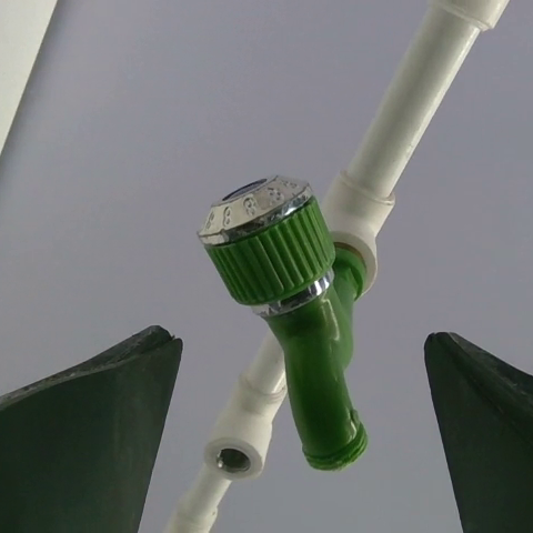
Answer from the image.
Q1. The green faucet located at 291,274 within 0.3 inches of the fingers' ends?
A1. no

